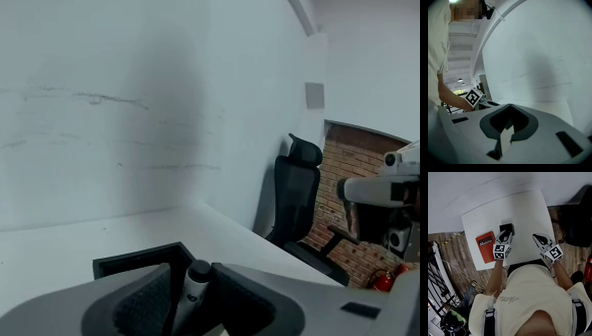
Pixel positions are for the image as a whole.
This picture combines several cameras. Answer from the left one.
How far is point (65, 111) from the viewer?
222mm

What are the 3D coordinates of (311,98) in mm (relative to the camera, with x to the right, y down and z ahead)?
(854, -600, 1169)

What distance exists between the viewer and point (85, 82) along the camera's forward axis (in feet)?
0.77

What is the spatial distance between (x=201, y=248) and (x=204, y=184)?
0.877 ft

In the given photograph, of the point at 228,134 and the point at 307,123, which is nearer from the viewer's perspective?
the point at 228,134

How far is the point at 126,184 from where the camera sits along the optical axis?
34.4 centimetres

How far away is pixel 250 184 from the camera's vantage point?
0.79 meters

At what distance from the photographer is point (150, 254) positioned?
113 mm

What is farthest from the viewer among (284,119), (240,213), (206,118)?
(284,119)

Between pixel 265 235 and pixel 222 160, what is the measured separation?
0.96m

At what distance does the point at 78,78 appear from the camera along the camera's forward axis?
0.733ft

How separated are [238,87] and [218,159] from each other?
0.28m

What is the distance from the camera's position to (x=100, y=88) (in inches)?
10.28

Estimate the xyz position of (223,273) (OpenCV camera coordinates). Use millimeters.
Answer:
(10, 63, 79)

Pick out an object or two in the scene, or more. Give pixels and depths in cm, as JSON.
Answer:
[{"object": "grey-topped pen", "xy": [194, 290], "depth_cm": 8.0}]

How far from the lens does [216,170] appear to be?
572 millimetres

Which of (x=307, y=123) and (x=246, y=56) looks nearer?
(x=246, y=56)

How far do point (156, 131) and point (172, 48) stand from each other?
22.9 cm
